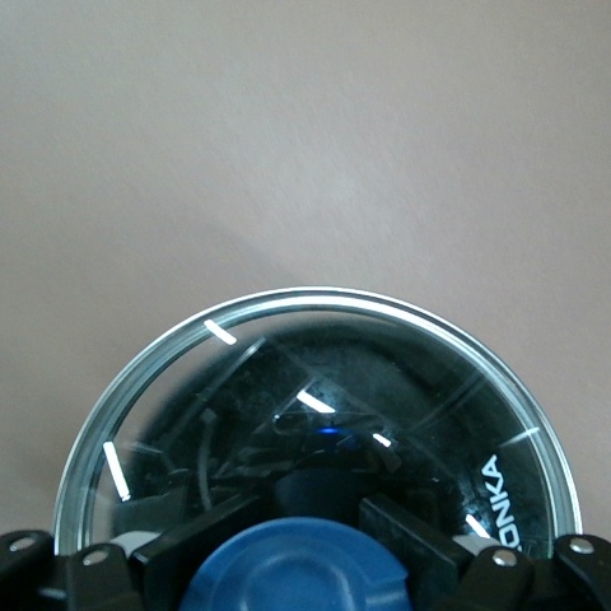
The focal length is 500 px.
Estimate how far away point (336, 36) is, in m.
0.263
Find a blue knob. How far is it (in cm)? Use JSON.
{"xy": [298, 581], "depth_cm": 12.6}
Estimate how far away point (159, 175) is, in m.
0.262
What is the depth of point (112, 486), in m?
0.182
